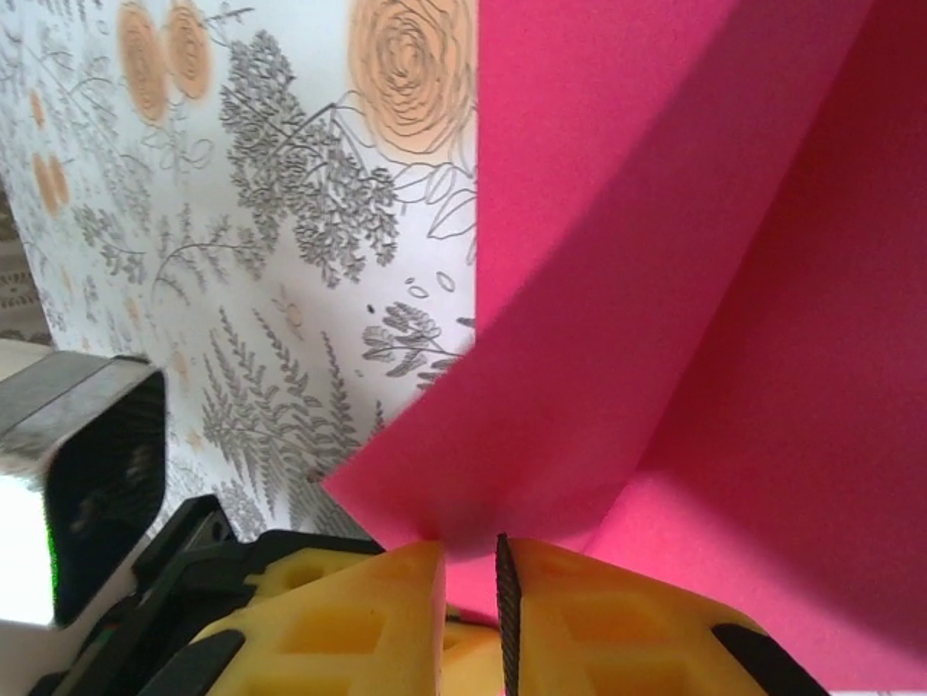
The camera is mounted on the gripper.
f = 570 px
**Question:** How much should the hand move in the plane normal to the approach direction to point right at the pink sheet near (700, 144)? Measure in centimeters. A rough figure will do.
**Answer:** right by 3 centimeters and up by 6 centimeters

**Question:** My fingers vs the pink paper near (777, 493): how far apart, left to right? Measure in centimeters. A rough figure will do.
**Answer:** right by 5 centimeters

